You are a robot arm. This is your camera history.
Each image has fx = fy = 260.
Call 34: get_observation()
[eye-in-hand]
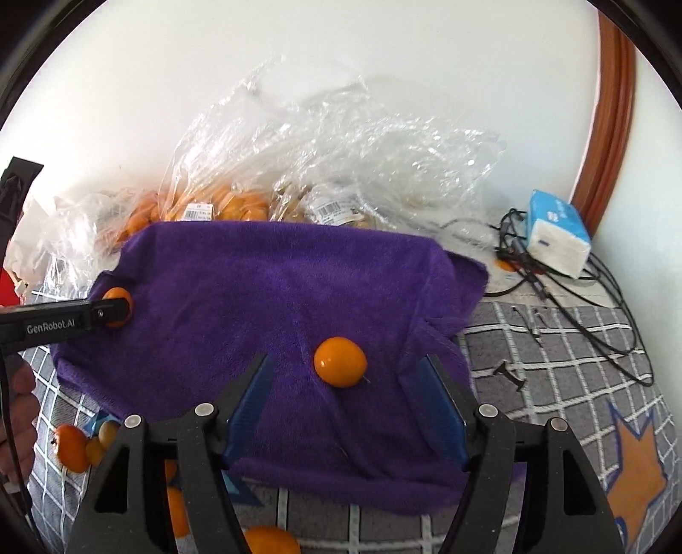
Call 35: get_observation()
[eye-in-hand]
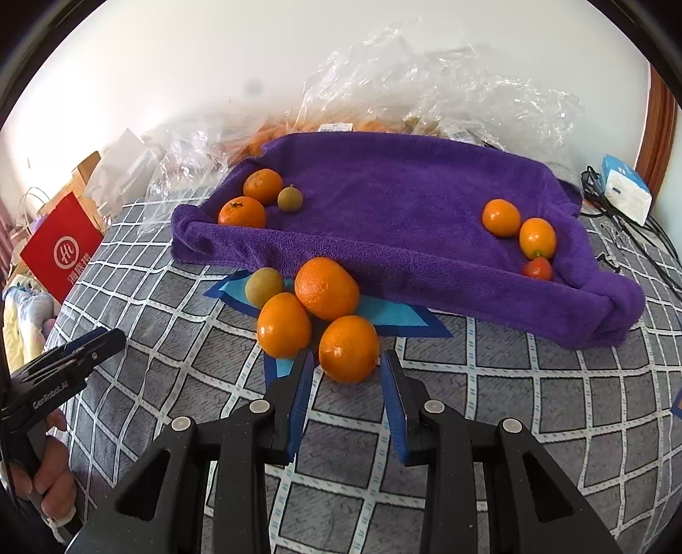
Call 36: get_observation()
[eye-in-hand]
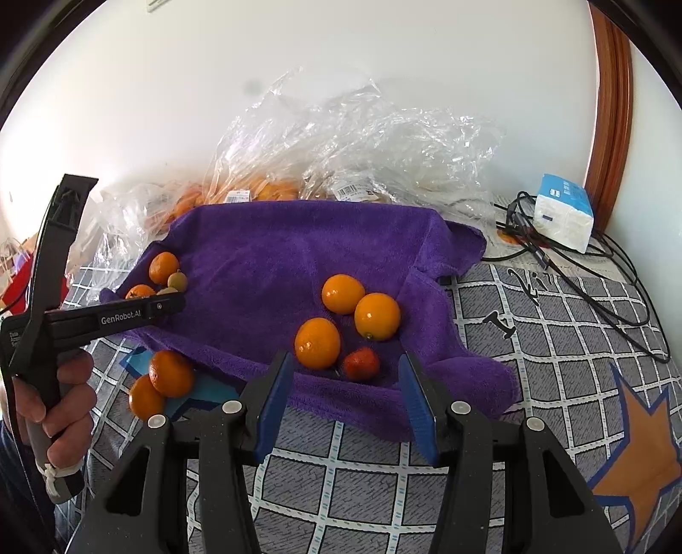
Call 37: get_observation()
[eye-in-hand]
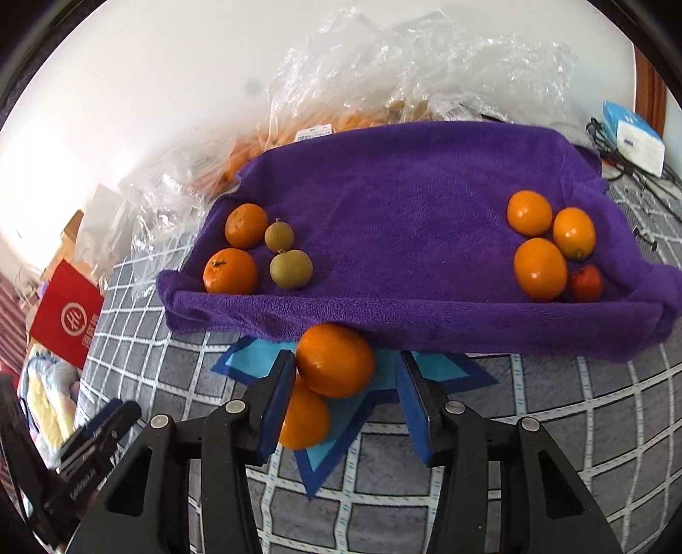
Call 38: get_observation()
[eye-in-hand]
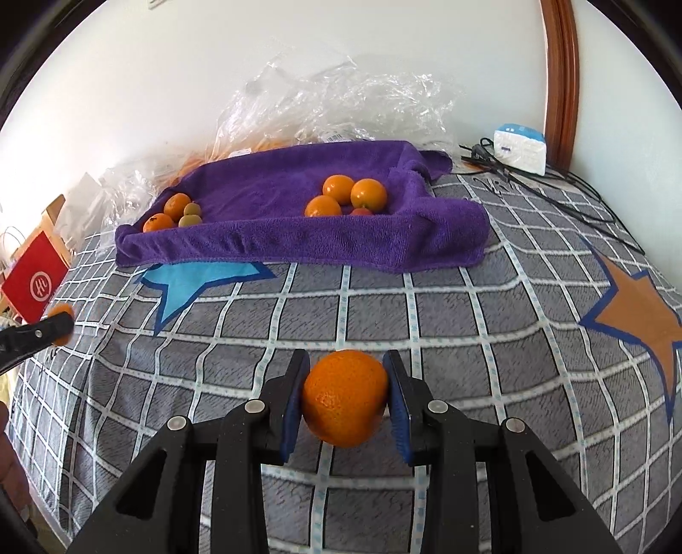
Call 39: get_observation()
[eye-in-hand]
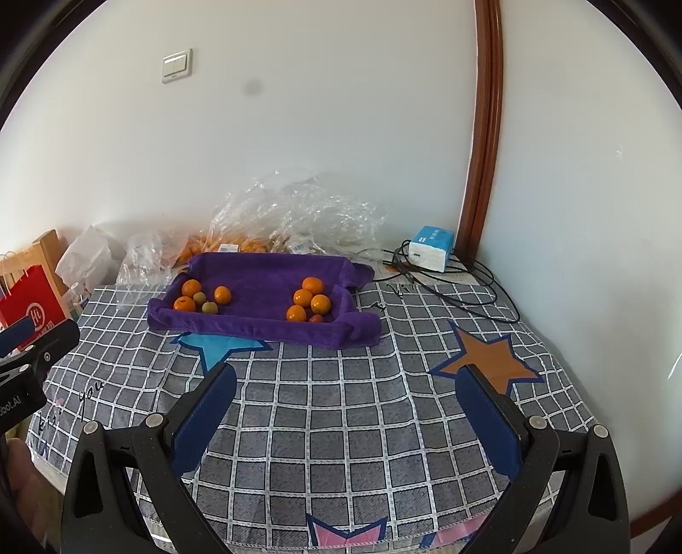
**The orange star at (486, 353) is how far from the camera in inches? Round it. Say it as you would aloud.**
fourteen inches

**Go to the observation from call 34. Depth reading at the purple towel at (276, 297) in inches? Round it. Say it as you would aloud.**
nine inches

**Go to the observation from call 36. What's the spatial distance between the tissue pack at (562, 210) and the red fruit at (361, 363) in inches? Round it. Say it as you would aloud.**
twelve inches

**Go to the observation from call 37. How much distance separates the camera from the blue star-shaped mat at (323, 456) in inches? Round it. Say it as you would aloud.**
five inches

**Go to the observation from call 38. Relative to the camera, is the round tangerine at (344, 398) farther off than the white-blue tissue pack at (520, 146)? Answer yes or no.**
no

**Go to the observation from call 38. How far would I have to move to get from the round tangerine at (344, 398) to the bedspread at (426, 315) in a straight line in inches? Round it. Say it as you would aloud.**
three inches

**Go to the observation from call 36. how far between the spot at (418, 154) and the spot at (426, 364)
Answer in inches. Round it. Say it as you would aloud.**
eleven inches

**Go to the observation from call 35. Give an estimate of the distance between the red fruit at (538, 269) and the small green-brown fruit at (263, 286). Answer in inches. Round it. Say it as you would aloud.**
seven inches

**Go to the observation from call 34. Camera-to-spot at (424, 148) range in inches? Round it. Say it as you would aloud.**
ten inches

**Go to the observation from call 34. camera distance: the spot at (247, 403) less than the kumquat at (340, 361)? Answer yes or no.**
yes

